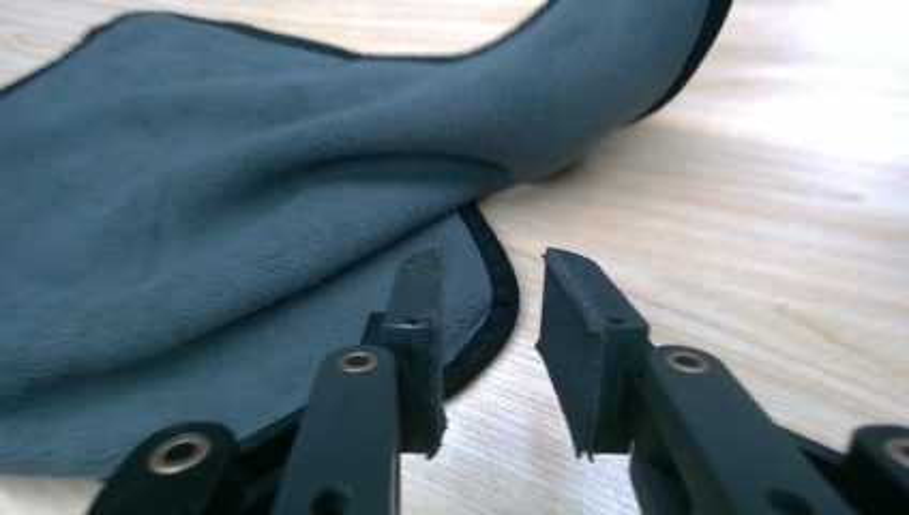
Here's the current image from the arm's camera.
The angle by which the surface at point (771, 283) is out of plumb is 90°.
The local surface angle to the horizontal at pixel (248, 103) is 3°.
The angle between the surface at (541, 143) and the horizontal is 87°.
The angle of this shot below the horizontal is 57°.
